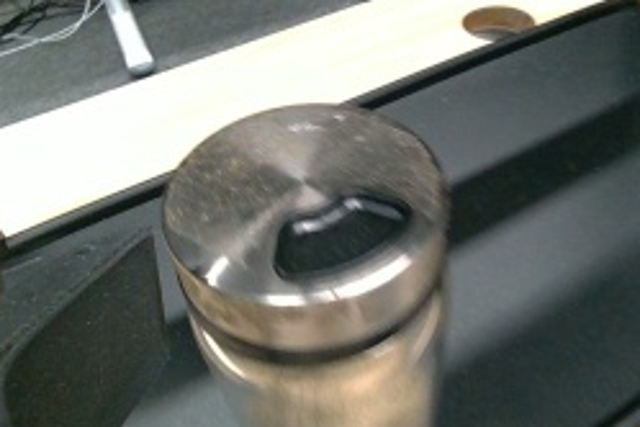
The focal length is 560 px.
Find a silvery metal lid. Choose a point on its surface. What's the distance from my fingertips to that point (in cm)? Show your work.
Where the fingertips would meet: pixel (430, 256), depth ~ 11.4 cm
Silvery metal lid: pixel (304, 199), depth ~ 10.4 cm
Forward = object depth - fingertip depth = 10.4 - 11.4 = -1.0 cm
Right of the fingertips ~ -2.4 cm
Down from the fingertips ~ -1.1 cm
Straight-line distance = sqrt(forward**2 + right**2 + down**2) = sqrt((-1.0)**2 + (-2.4)**2 + (-1.1)**2) = 2.8 cm
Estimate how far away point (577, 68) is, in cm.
31.6
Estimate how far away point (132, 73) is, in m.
1.527
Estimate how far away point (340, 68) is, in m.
0.357
